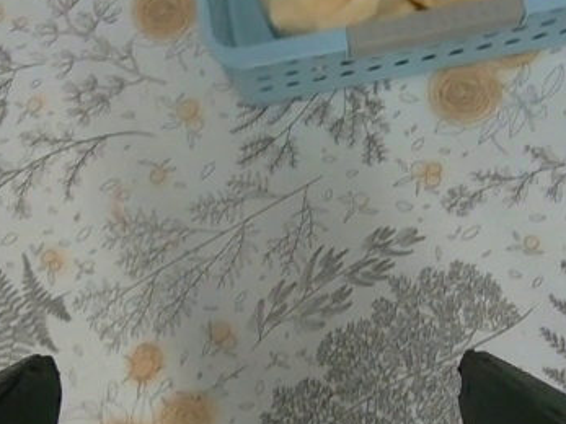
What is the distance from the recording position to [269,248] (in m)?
0.393

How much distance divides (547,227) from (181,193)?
0.202 m

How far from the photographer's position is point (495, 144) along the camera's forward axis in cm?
39.8

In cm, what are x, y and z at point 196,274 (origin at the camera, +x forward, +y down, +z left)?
(39.3, 3.6, 4.9)

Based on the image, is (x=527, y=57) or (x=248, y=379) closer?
(x=248, y=379)

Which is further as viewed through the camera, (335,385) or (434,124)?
(434,124)

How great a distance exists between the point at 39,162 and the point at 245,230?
5.11 inches

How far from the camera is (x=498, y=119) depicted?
0.401 meters

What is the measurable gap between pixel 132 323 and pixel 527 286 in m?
0.216

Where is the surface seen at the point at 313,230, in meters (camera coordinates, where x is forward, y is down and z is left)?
(0.394, 0.011, -0.017)

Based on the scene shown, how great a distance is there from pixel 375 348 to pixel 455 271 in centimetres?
6.0

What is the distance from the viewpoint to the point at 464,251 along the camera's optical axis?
0.385 meters

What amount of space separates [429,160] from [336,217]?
60 millimetres

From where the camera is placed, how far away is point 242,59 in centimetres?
33.0

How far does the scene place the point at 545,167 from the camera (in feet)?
1.289

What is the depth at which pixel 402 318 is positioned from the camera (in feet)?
1.243

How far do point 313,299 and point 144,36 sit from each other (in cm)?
18.7

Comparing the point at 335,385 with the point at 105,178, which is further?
the point at 105,178

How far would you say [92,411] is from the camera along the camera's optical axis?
37.8 cm

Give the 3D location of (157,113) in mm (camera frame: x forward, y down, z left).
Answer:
(417, -57, 74)

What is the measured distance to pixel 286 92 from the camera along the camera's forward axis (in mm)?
397
